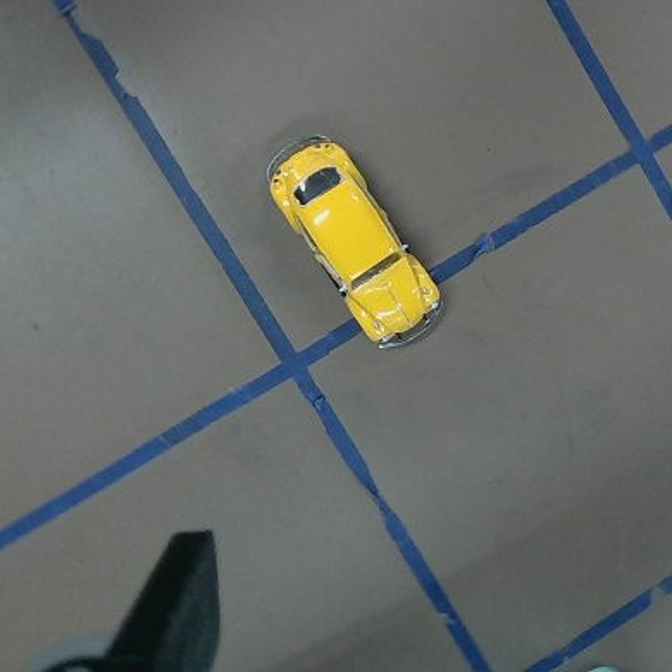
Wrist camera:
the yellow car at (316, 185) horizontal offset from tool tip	5 centimeters to the left
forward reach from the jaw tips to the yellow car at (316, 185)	27 centimeters
